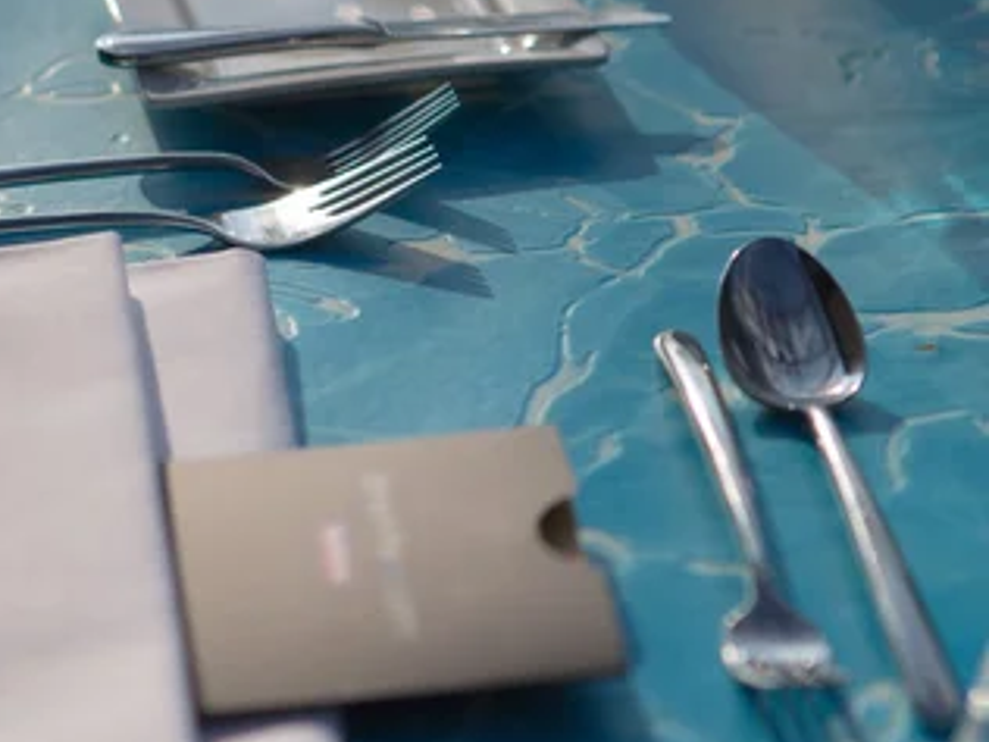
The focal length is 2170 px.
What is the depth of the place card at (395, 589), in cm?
56.3
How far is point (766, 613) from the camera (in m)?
0.587
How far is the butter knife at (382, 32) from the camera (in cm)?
81.2
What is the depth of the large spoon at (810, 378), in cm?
68.7
